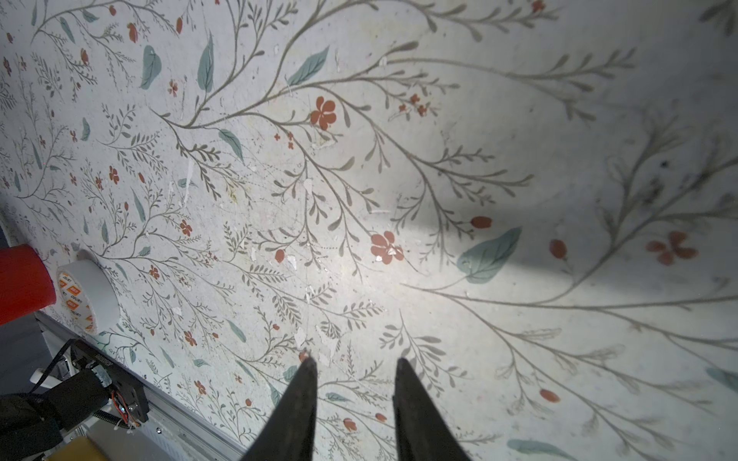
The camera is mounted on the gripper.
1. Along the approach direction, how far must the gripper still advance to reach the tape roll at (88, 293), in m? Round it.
Estimated 0.18 m.
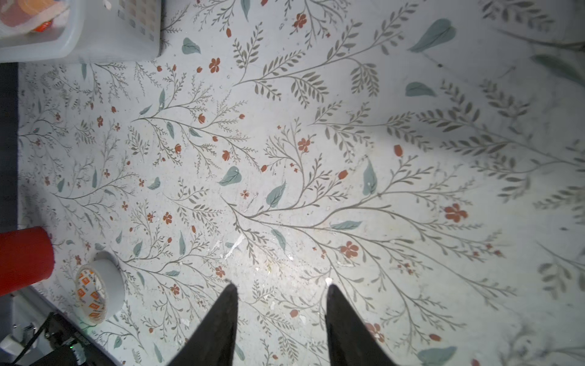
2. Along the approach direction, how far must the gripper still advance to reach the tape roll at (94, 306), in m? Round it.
Estimated 0.16 m.
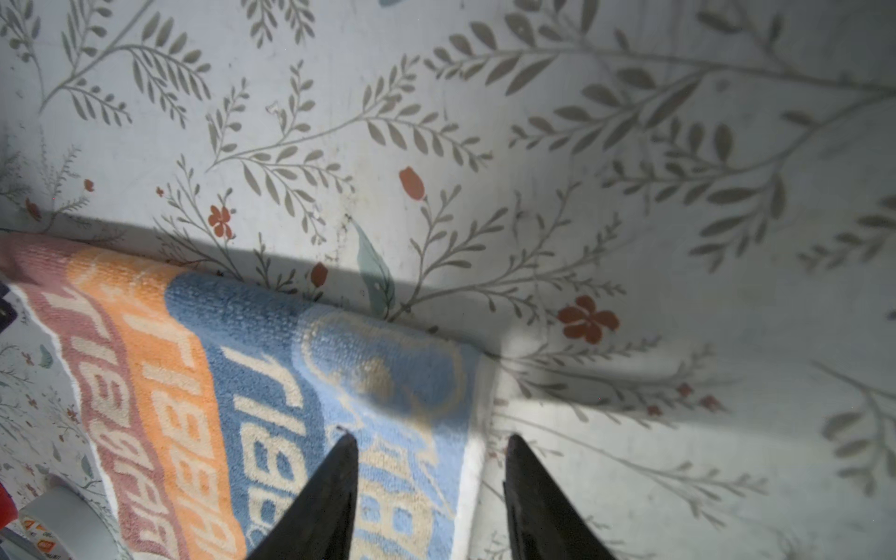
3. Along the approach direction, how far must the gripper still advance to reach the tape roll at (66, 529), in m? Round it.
Estimated 0.09 m.
